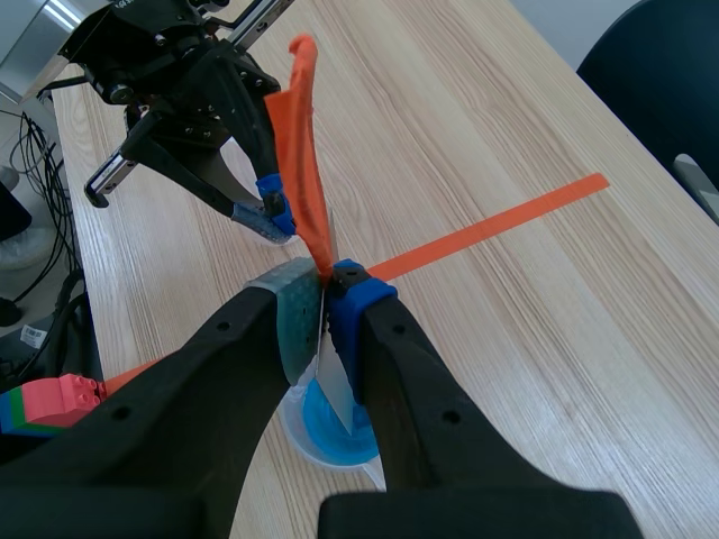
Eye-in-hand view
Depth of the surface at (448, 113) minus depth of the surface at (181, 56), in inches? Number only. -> 10.8
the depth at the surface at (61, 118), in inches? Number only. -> 21.5
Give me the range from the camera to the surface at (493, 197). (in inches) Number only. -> 18.2
